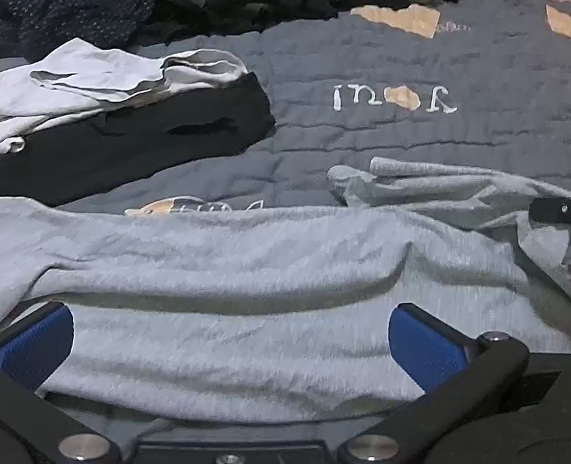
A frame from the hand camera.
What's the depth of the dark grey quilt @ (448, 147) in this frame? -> 61.3 cm
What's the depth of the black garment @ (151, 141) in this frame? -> 55.9 cm
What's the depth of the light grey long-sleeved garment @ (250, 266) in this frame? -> 41.7 cm
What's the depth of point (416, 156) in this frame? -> 59.2 cm
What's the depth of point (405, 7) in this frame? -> 102.3 cm
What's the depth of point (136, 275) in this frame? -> 36.4 cm
